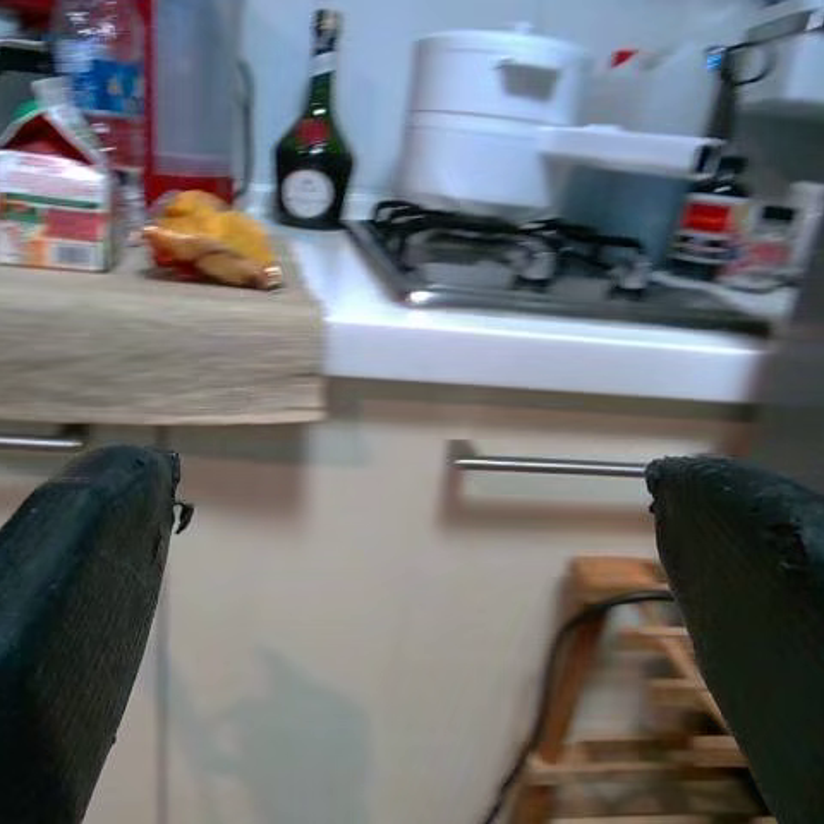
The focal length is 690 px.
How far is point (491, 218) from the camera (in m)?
0.738
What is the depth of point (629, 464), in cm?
46.7
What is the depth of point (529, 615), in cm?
50.9
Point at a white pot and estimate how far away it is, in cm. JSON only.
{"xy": [514, 76], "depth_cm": 69.7}
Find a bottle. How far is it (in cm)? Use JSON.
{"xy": [313, 153], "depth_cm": 82.2}
